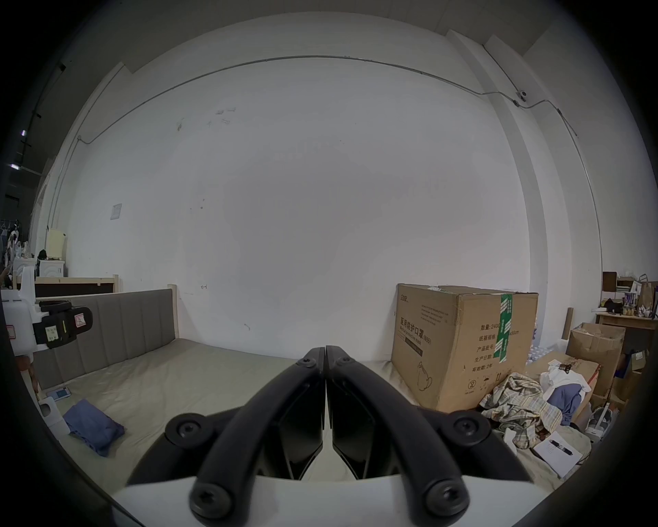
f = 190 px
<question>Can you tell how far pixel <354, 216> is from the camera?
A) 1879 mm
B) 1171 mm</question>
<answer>B</answer>
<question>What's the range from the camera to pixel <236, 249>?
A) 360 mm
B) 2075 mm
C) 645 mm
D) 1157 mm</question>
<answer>D</answer>
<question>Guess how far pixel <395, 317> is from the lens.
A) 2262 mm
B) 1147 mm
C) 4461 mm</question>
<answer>B</answer>
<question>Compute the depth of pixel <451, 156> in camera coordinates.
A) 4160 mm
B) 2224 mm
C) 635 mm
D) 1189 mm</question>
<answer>D</answer>
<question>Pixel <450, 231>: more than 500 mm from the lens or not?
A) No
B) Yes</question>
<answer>B</answer>
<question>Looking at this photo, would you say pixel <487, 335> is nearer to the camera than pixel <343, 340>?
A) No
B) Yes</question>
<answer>B</answer>
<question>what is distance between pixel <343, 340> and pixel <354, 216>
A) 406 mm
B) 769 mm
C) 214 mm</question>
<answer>B</answer>
